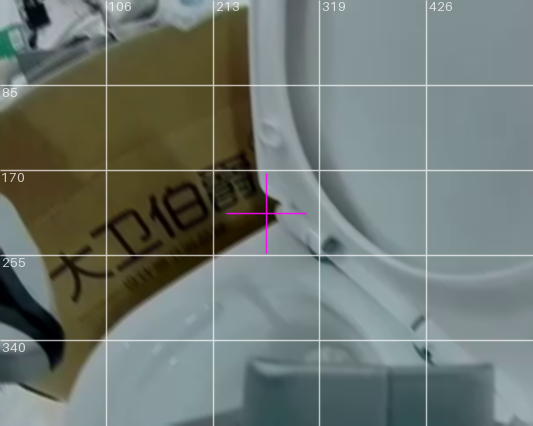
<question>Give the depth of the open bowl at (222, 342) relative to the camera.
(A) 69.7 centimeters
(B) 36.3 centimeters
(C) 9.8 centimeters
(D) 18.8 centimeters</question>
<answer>B</answer>
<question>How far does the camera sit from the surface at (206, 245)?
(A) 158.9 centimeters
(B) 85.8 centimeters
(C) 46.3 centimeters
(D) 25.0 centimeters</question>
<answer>C</answer>
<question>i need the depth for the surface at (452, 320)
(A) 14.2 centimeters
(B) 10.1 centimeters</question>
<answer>A</answer>
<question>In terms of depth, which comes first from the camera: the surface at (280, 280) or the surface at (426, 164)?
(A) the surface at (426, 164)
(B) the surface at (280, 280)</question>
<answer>A</answer>
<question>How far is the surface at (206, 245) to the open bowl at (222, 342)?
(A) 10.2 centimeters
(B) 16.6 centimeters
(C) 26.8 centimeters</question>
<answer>B</answer>
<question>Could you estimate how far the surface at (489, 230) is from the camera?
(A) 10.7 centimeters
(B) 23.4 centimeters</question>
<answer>A</answer>
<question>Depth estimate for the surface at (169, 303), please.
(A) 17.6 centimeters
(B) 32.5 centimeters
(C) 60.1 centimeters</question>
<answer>B</answer>
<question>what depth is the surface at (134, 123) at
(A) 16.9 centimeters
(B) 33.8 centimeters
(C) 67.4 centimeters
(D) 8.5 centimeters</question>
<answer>B</answer>
